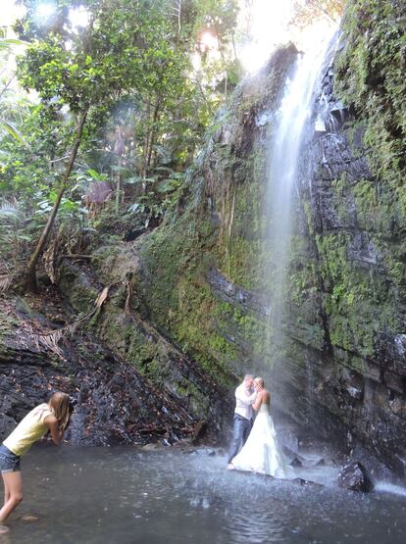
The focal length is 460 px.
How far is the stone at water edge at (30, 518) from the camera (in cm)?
491.6
